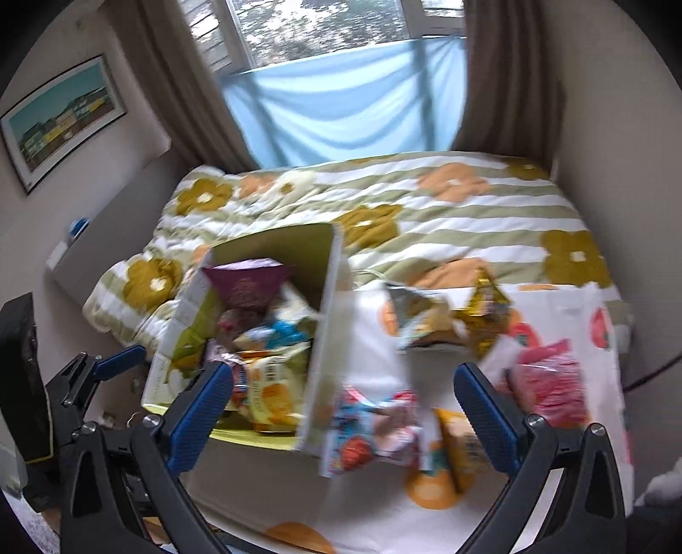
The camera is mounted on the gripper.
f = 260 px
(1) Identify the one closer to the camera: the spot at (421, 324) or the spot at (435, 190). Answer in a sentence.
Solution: It's the spot at (421, 324).
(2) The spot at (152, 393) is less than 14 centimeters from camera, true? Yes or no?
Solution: No.
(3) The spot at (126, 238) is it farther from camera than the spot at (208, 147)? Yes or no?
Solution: No.
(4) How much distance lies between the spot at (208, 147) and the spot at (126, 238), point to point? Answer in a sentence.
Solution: They're about 71.2 centimeters apart.
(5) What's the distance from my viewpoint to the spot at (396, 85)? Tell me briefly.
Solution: Around 101.3 centimeters.
